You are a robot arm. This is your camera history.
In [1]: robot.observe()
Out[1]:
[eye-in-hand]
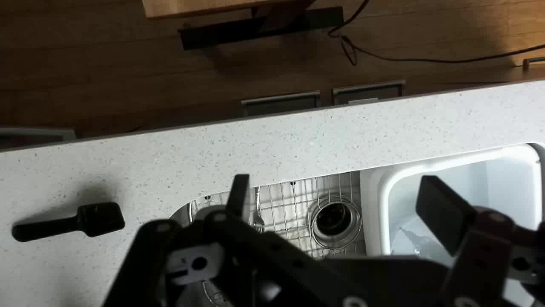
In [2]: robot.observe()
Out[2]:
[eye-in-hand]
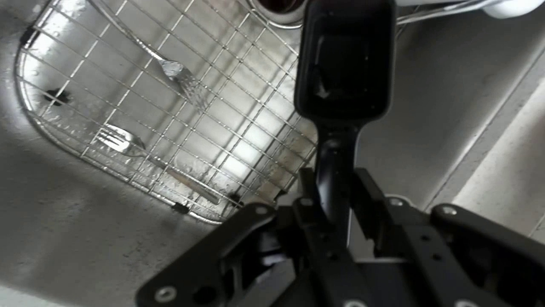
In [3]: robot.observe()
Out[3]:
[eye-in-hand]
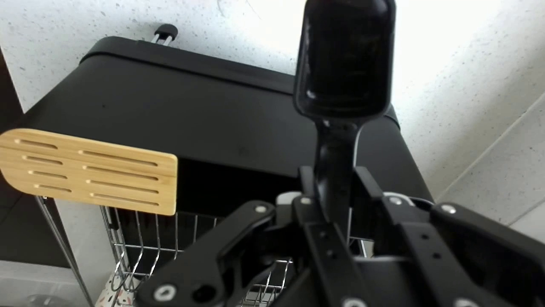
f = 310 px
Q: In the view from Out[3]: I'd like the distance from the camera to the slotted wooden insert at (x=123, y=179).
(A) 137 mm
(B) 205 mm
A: B
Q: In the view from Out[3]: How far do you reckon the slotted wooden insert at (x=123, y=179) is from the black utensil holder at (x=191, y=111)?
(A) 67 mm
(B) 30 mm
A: A
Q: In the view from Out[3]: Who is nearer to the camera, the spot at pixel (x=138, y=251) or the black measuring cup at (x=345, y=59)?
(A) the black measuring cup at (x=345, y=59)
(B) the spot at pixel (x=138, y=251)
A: A
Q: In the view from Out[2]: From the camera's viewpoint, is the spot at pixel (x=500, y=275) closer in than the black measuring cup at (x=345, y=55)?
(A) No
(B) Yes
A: B
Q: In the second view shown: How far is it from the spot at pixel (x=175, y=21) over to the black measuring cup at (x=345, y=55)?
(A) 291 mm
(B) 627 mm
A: A
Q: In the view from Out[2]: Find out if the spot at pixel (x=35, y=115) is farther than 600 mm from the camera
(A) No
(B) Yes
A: A
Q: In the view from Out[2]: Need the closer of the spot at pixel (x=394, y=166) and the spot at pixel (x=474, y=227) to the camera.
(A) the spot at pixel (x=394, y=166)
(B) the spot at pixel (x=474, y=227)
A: B
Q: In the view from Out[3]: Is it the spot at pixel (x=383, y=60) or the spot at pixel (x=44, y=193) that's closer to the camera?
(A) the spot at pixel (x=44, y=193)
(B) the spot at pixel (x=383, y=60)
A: B
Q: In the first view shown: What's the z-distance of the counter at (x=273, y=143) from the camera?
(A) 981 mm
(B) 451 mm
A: B
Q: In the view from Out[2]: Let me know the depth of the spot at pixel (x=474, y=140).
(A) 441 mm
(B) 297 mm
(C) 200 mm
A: B
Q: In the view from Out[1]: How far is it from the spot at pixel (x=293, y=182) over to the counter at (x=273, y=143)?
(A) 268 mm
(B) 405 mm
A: A
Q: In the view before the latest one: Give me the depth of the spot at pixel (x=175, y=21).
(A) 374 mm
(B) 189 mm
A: A
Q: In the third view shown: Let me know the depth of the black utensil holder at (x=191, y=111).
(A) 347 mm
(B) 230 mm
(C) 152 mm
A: B
